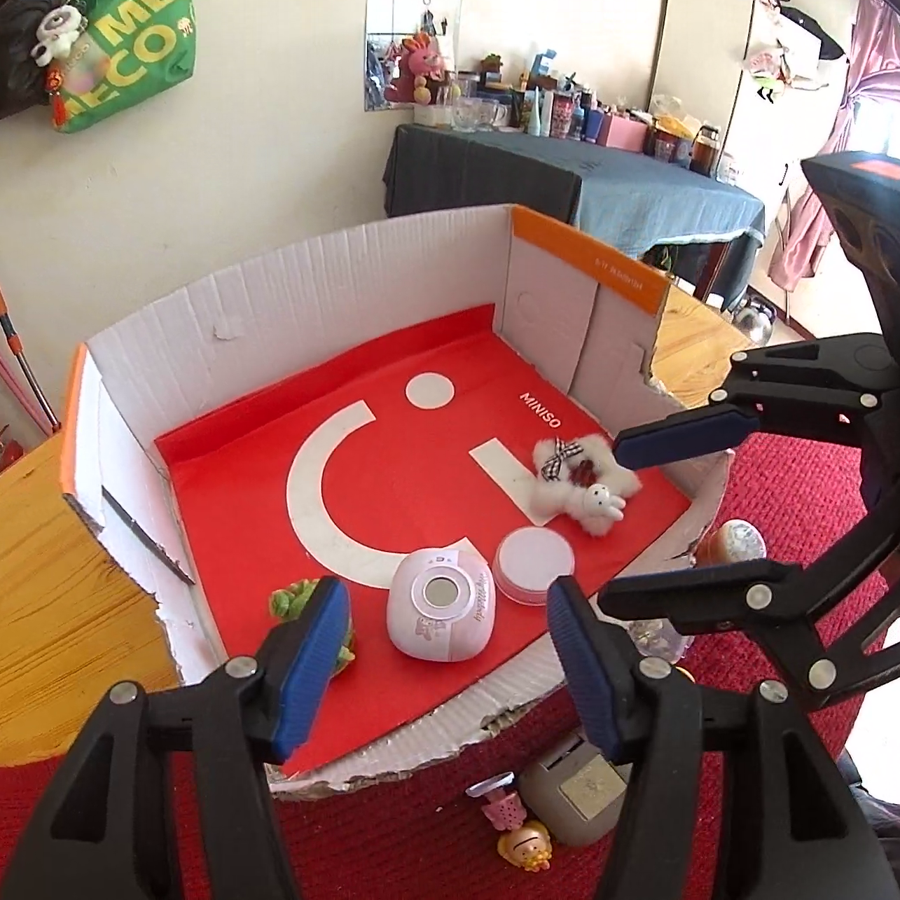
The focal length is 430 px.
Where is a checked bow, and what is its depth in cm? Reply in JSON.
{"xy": [556, 464], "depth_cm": 22.7}
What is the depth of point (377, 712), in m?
0.16
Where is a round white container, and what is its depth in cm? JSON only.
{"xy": [534, 564], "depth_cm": 19.7}
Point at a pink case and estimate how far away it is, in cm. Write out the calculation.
Location: (440, 613)
Endpoints: (388, 601), (495, 601)
Apparent size = 495 - 388 = 107 px
Actual size ≈ 4.5 cm
Distance from the camera = focal length * actual size / apparent size = 430 * 4.5 / 107 = 18.1 cm
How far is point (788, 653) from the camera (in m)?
0.07
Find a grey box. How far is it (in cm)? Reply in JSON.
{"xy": [576, 795], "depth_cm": 13.2}
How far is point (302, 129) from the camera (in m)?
0.80
